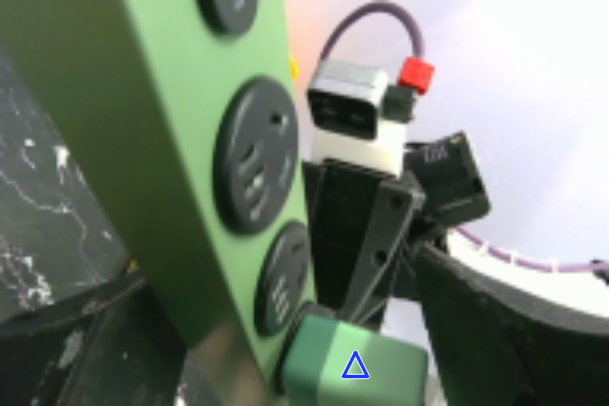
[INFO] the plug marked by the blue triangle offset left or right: 1.3 centimeters right.
